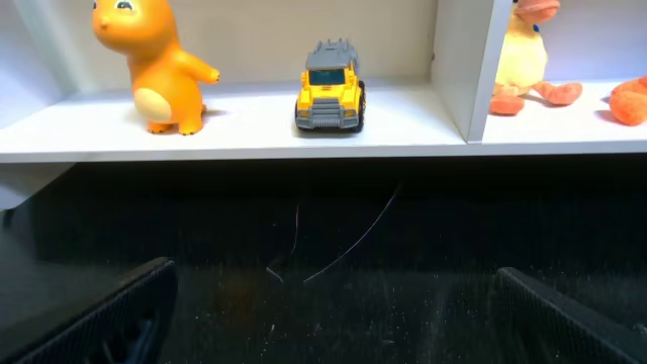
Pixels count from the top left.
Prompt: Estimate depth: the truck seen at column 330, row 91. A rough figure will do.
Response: 29 cm

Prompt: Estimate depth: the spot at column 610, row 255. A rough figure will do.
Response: 28 cm

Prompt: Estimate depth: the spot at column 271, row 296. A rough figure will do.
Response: 28 cm

